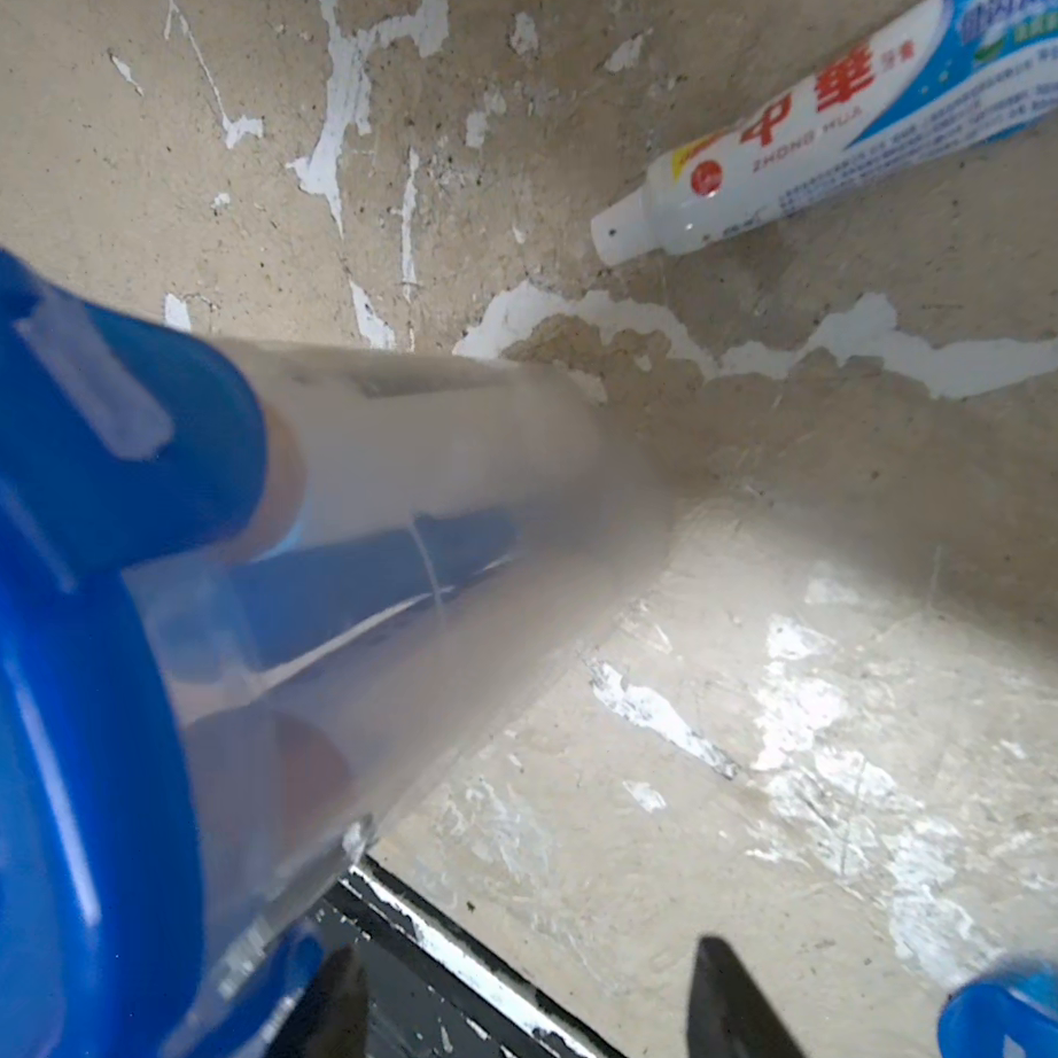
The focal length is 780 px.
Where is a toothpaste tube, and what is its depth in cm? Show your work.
Position in the image: (1049, 14)
Edges: (862, 43), (925, 161)
Span in the image = √((925 − 862)² + (161 − 43)²) = 134 px
Physical span ≈ 2.3 cm
Depth = focal length × physical span / span in the image = 780 × 2.3 / 134 = 13.4 cm
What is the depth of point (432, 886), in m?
0.239
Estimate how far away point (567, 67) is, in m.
0.176
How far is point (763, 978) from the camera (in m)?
0.191
